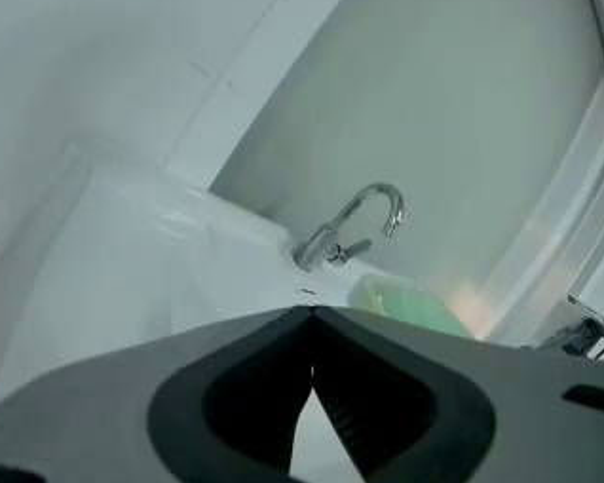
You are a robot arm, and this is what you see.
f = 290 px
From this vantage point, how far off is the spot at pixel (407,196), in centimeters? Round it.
roughly 91 cm
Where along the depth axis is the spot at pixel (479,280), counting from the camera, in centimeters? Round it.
roughly 146 cm
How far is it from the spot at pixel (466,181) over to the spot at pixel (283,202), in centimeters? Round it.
roughly 72 cm
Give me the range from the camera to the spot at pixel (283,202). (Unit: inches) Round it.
roughly 30 in
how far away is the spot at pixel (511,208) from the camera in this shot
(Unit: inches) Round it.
roughly 48 in
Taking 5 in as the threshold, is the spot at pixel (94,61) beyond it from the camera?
yep
